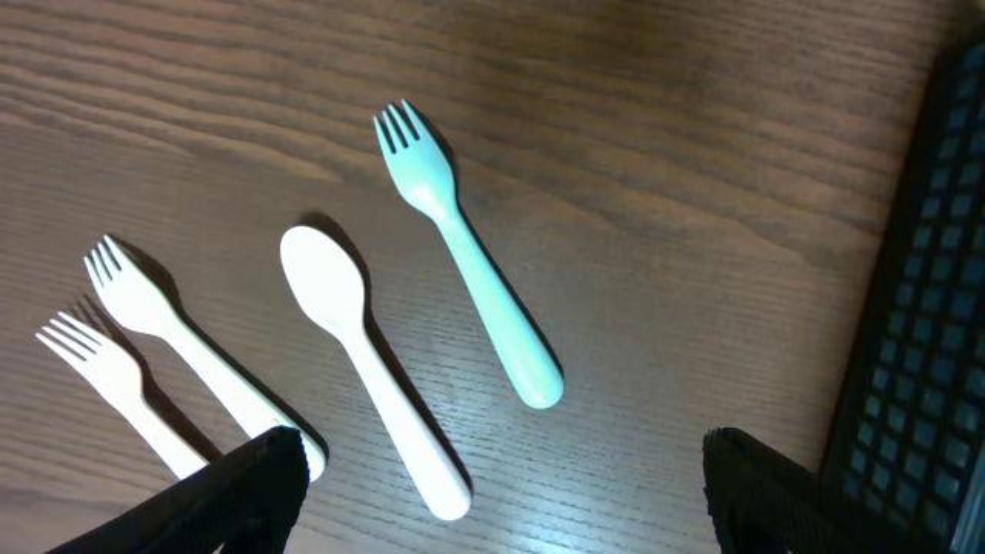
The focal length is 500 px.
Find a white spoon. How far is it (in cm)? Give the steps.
Location: (319, 266)
Opposite edges: (296, 227), (454, 520)
Apparent span = sqrt((454 - 296)^2 + (520 - 227)^2) = 333 px
Real span ≈ 16.0 cm
Depth = focal length * real span / apparent span = 500 * 16.0 / 333 = 24.0 cm
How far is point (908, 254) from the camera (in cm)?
20.8
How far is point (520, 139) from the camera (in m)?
0.234
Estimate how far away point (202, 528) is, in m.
0.067
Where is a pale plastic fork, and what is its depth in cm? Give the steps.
Location: (419, 166)
Opposite edges: (387, 109), (546, 406)
Apparent span = sqrt((546 - 387)^2 + (406 - 109)^2) = 337 px
Real span ≈ 15.9 cm
Depth = focal length * real span / apparent span = 500 * 15.9 / 337 = 23.6 cm
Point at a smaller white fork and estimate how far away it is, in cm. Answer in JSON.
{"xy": [94, 354], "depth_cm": 25.0}
